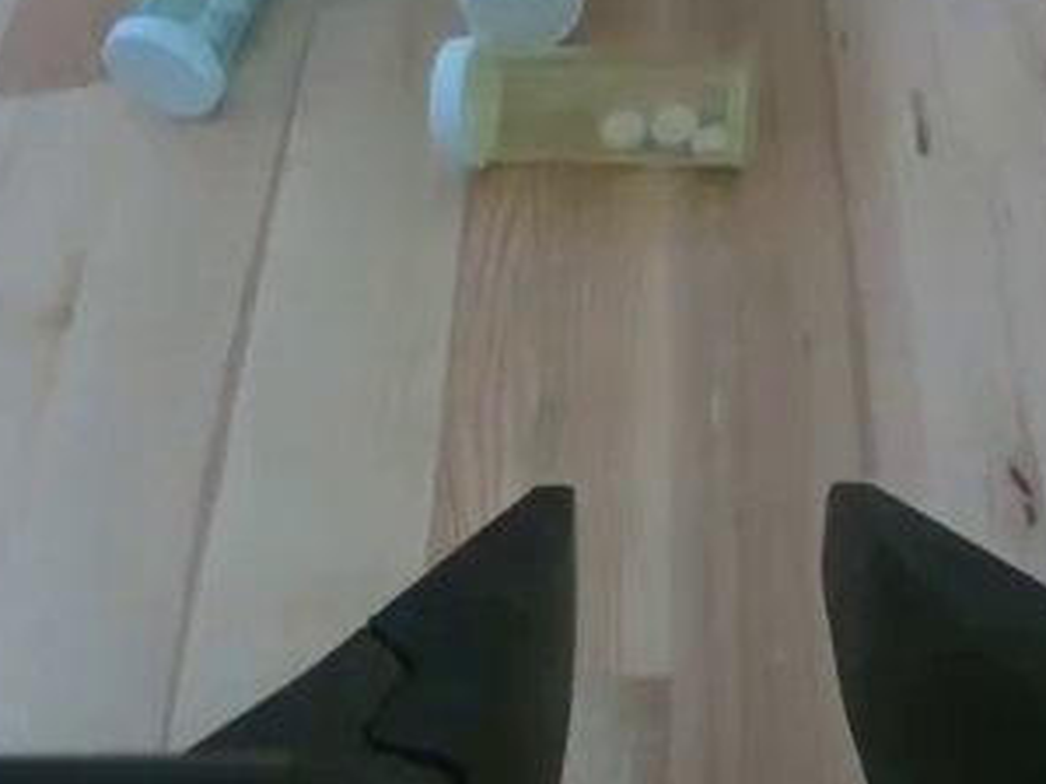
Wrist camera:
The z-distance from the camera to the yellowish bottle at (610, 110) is 239 mm.
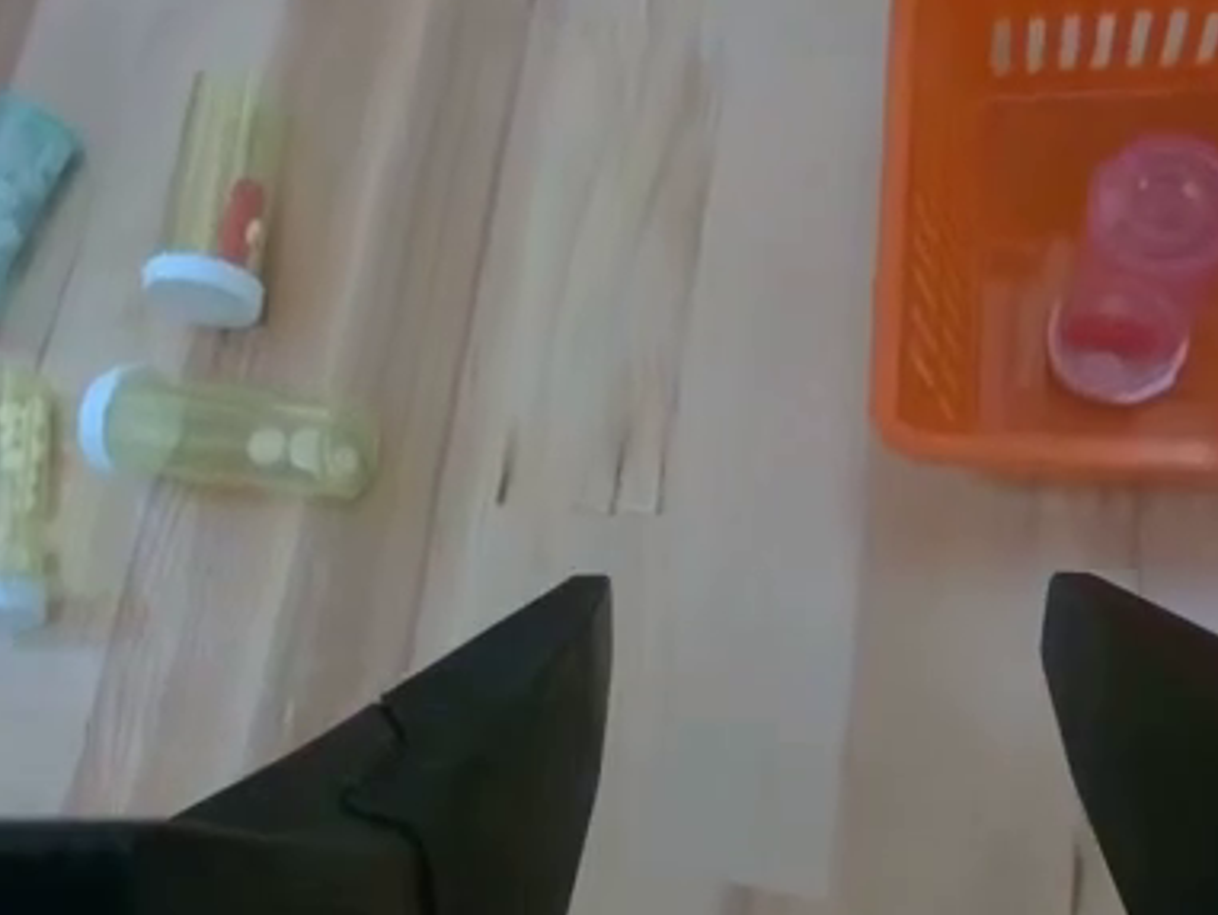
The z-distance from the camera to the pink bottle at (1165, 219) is 156 mm.
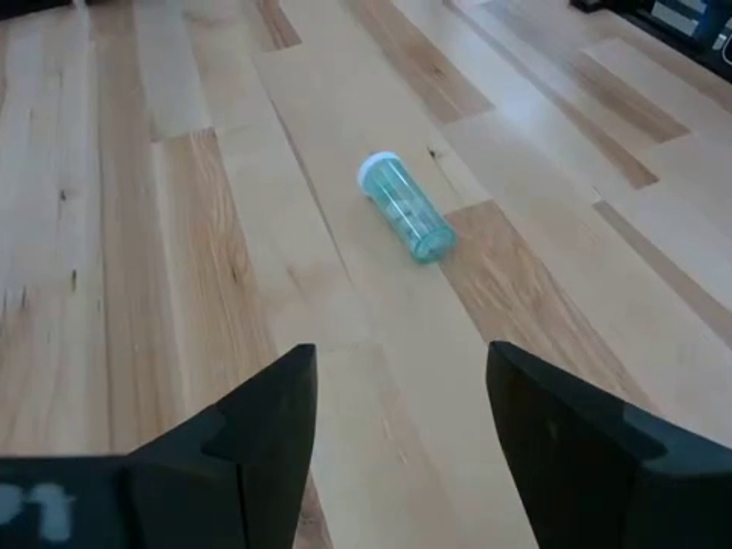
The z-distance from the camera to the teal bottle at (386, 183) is 256 mm.
